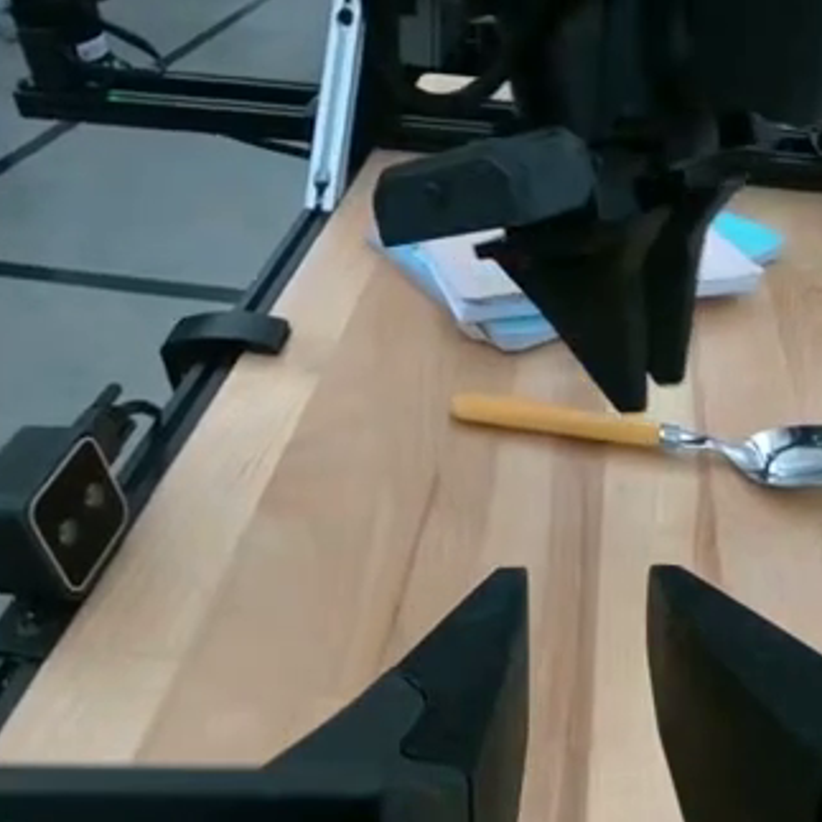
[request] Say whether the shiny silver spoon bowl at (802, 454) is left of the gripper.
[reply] No.
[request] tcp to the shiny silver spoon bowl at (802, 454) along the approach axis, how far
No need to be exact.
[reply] 0.23 metres.
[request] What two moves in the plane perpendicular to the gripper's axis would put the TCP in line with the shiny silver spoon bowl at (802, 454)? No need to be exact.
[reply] Right by 0.11 metres and down by 0.06 metres.
